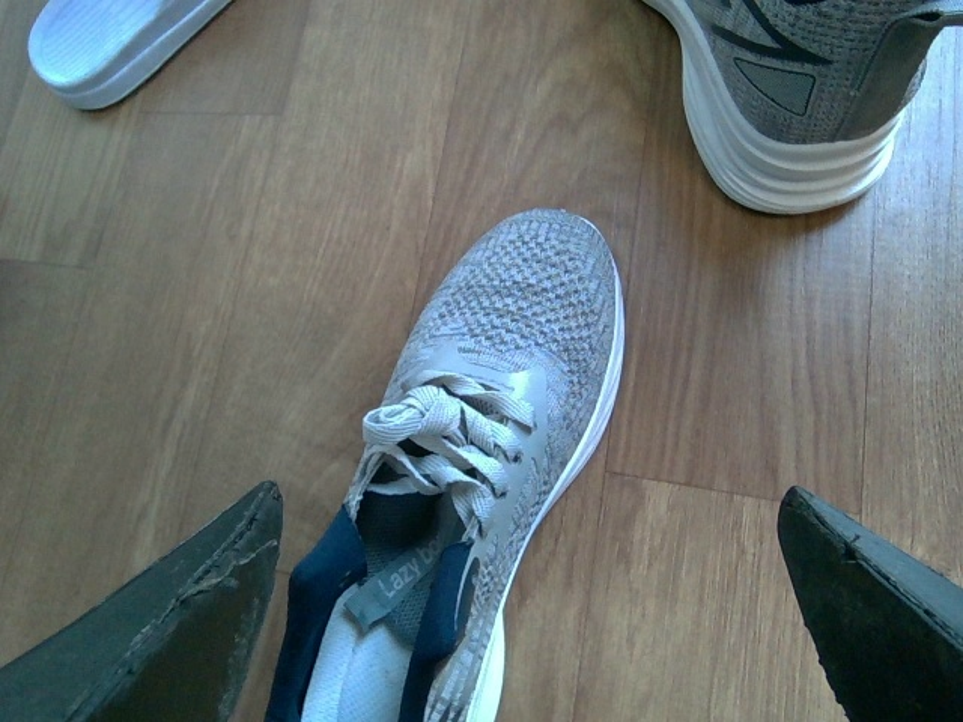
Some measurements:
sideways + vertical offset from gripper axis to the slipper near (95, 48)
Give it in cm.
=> Left by 25 centimeters, then up by 6 centimeters
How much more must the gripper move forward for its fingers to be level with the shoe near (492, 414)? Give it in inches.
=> Approximately 4 inches
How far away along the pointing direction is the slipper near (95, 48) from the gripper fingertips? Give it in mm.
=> Approximately 345 millimeters
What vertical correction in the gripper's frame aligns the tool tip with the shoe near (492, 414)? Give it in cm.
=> Down by 5 centimeters
